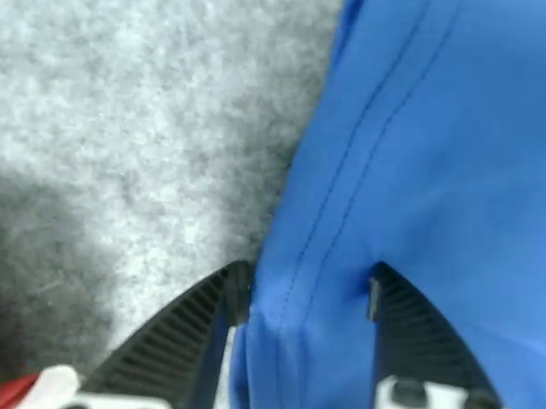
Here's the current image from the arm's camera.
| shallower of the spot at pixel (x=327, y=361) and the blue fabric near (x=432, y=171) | blue fabric near (x=432, y=171) |
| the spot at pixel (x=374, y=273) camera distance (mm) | 114 |
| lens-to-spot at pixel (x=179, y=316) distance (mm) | 100 |
